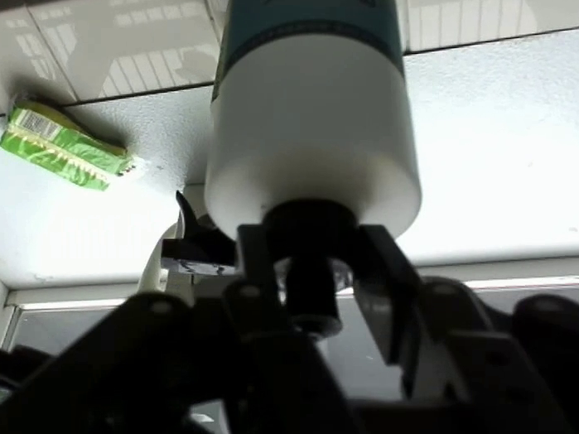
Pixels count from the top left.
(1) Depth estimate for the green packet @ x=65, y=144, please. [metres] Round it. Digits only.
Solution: 0.60
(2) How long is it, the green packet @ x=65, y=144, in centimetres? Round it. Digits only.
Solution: 13
